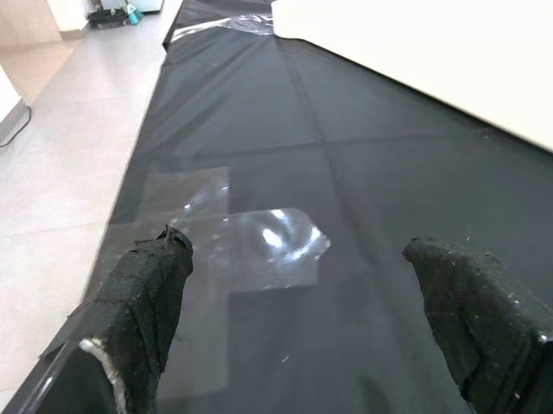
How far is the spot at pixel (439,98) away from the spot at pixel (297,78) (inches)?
5.6 inches
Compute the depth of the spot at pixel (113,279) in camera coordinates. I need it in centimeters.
7.2 centimeters
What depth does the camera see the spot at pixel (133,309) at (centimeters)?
6.6 centimeters
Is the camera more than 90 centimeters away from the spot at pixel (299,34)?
no
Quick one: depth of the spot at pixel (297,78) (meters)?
0.373 meters
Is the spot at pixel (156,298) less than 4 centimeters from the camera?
no
